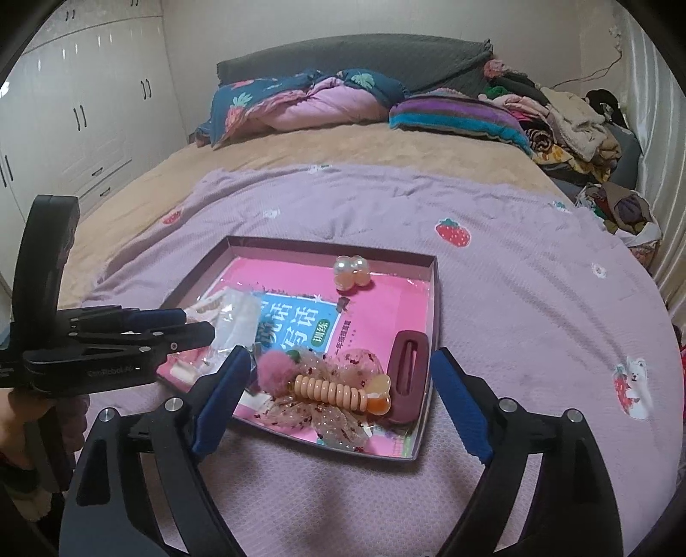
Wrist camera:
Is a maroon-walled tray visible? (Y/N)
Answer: Y
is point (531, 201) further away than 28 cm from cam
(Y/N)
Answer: Y
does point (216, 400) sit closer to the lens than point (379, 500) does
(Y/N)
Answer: Y
